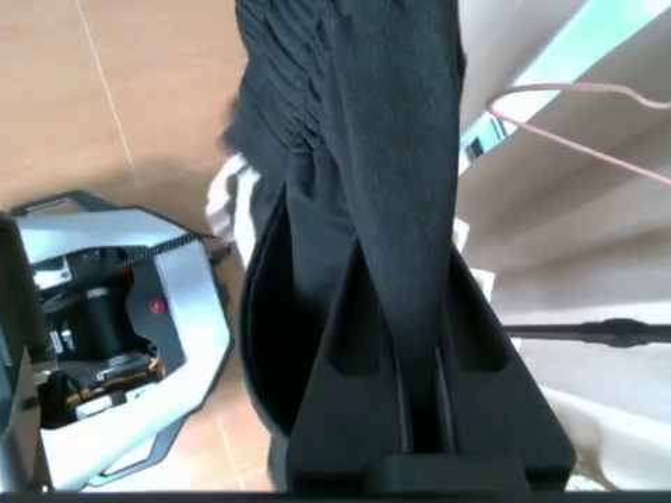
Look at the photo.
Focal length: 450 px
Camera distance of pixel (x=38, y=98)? The depth is 1276mm.
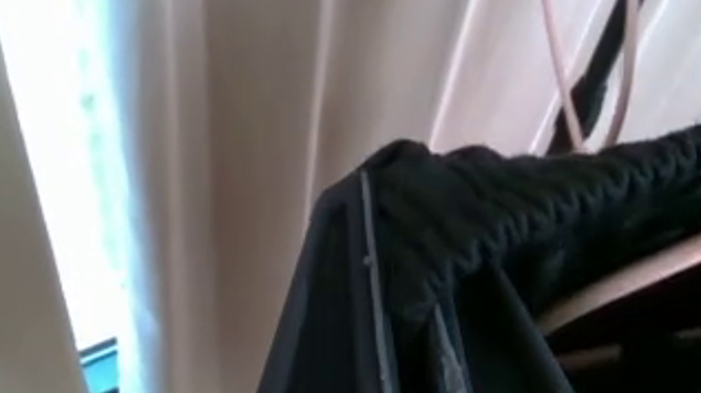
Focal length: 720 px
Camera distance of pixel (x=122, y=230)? The depth is 734mm.
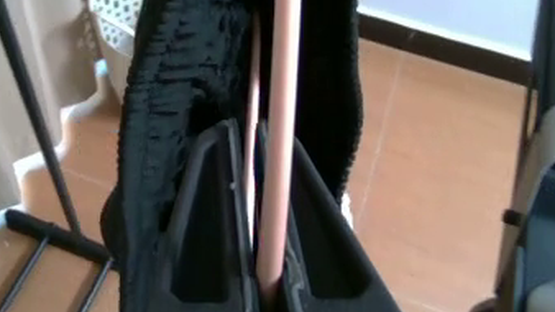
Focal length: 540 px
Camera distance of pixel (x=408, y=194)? The depth is 1449mm.
